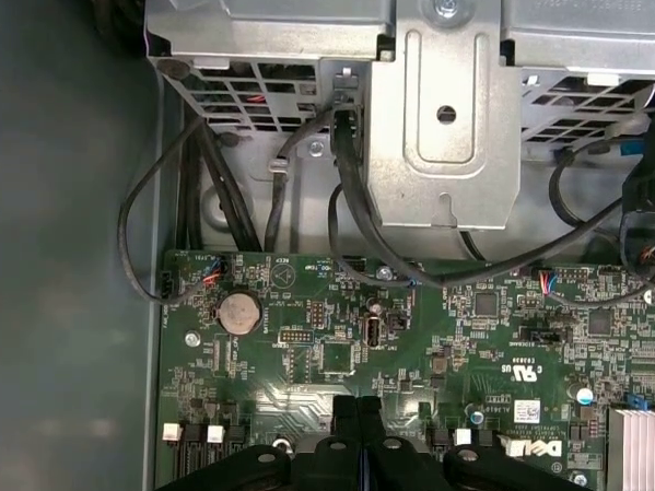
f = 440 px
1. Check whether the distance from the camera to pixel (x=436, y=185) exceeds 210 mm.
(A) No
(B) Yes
A
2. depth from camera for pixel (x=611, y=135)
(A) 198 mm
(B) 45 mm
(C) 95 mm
A
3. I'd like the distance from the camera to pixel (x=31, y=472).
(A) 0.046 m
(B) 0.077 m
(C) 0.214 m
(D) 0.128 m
D
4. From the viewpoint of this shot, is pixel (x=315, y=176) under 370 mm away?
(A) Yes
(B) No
A
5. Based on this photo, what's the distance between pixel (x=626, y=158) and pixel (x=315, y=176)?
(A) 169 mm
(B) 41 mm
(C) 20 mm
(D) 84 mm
A
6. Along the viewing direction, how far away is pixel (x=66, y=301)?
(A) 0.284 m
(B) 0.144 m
B
